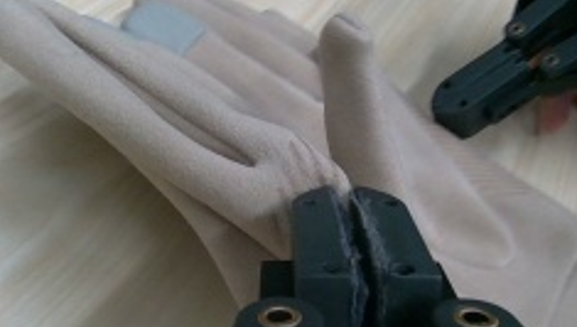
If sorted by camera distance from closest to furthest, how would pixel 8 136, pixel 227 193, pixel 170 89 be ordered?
pixel 227 193
pixel 170 89
pixel 8 136

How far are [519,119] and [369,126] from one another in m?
0.152

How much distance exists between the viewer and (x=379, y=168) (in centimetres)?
15.4

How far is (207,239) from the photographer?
5.34 inches

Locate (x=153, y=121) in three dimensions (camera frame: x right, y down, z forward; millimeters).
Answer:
(-30, -9, 122)

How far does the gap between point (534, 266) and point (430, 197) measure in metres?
0.050

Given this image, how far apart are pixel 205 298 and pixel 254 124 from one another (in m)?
0.055

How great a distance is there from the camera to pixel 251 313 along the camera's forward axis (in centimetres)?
7.2

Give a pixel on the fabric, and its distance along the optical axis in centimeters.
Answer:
[182, 99], 13.9 centimeters

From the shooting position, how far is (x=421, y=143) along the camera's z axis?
21.7cm

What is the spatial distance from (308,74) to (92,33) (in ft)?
0.295

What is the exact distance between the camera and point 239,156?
0.444ft

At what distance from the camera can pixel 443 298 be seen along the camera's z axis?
0.260 ft

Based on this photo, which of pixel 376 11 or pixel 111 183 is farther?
pixel 376 11

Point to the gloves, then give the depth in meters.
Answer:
(443, 195), 0.204 meters

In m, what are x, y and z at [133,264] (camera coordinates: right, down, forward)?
(-0.045, 0.029, 0.154)

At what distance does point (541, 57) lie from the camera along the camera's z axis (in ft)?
0.688

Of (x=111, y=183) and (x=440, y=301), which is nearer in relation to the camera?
(x=440, y=301)

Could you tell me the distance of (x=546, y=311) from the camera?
19.4 cm
